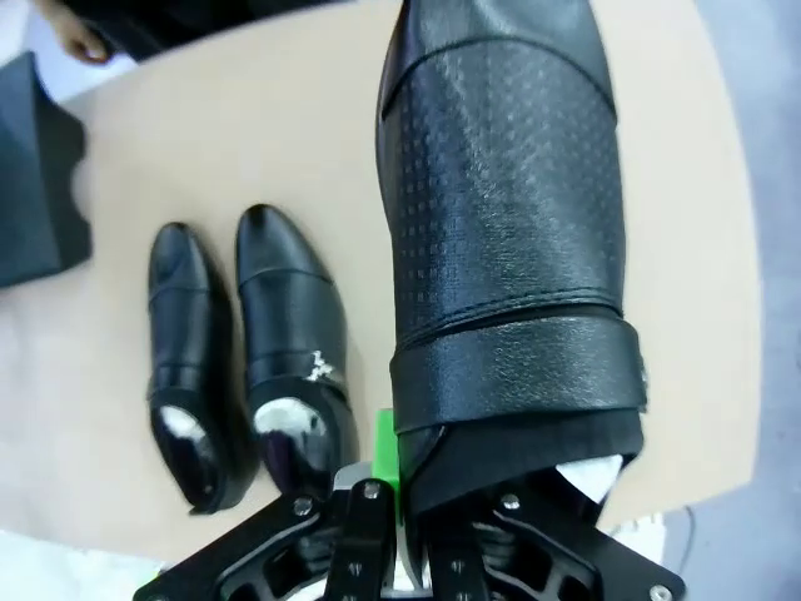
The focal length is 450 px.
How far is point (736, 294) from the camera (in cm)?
39.7
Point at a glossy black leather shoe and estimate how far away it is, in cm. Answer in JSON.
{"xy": [302, 420], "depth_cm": 34.4}
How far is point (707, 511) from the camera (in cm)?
125.3
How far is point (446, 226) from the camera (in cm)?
10.2
